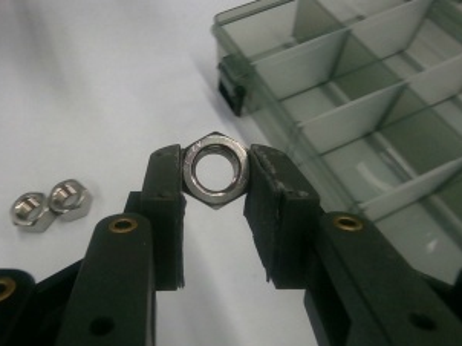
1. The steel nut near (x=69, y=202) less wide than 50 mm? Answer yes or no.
yes
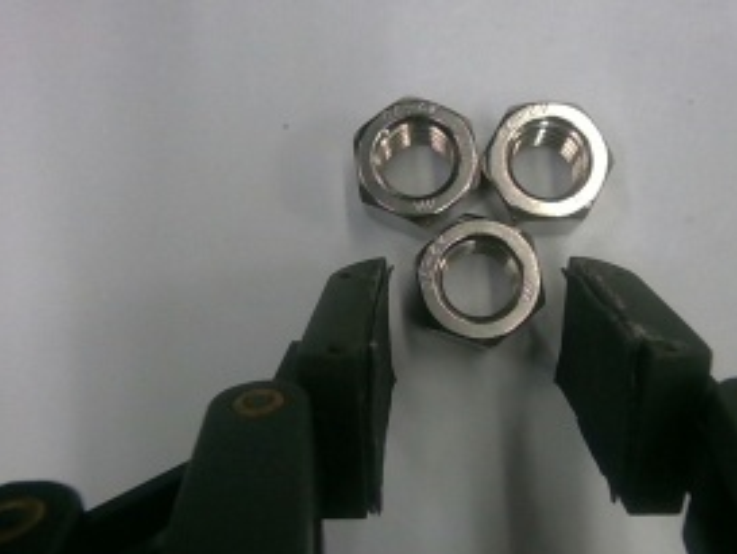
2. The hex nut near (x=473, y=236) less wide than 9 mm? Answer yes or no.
no
